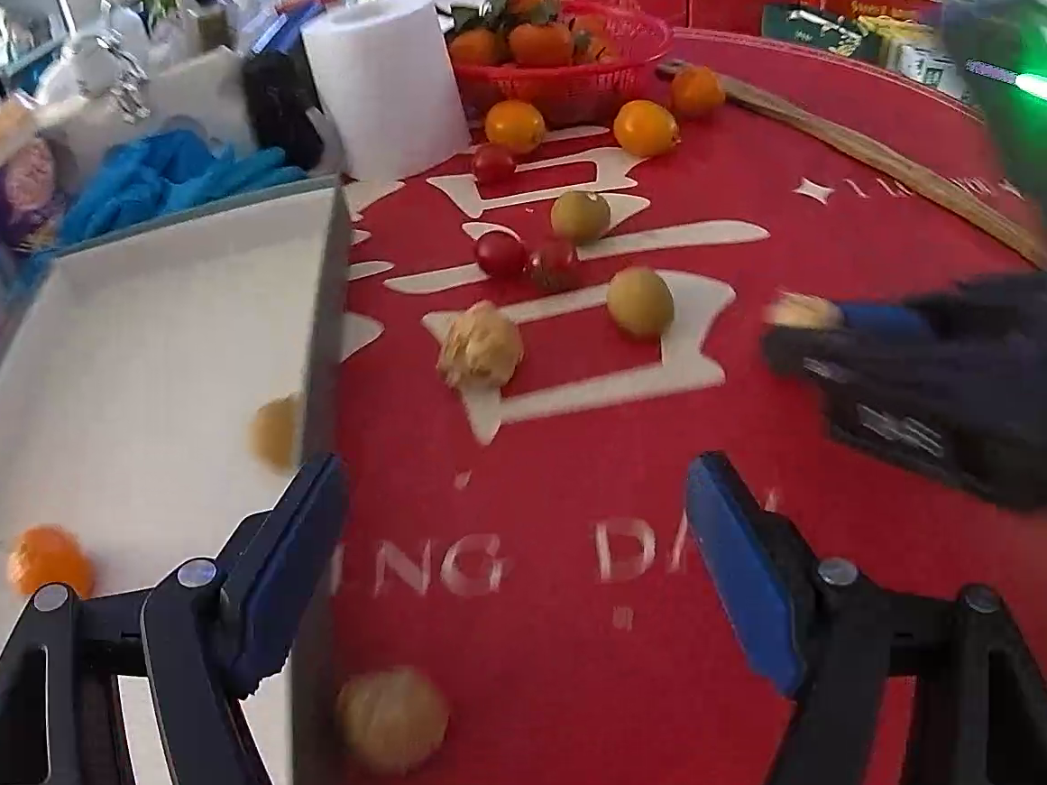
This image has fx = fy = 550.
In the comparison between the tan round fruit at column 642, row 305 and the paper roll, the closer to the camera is the tan round fruit.
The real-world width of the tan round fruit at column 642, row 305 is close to 2.5 cm.
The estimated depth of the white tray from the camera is 22.5 cm.
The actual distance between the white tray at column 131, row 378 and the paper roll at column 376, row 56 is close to 21.0 cm.
